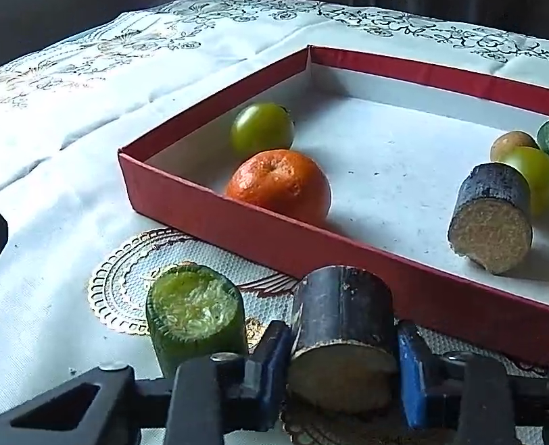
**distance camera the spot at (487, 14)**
106.9 centimeters.

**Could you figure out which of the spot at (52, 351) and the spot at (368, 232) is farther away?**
The spot at (368, 232).

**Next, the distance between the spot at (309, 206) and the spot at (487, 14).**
110.9 centimeters.

